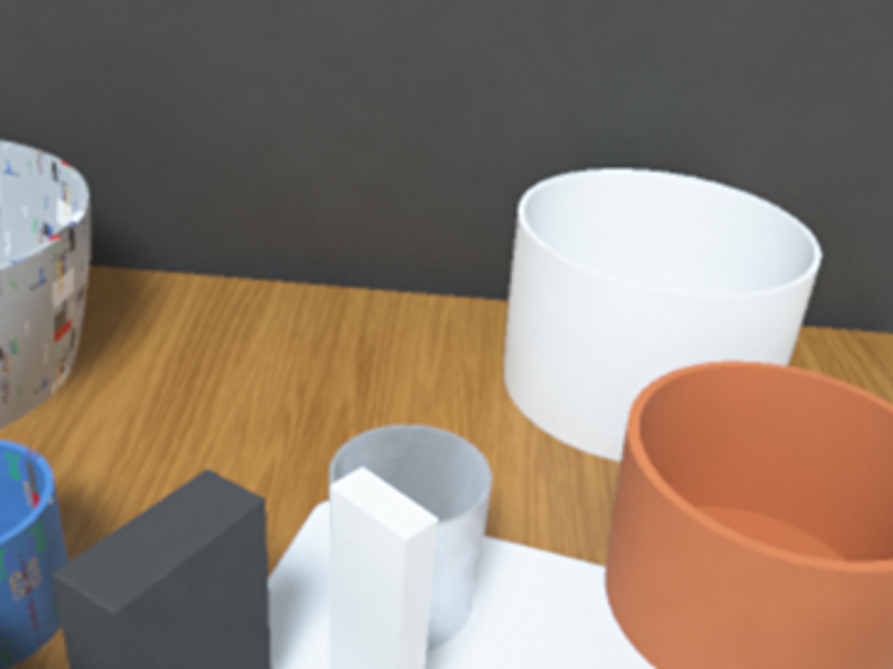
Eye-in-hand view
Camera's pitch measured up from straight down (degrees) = 59
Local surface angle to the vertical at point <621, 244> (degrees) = 1
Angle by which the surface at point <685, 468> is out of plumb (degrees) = 3
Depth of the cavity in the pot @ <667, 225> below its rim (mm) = 95
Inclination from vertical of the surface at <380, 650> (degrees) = 0
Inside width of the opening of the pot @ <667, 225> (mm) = 158
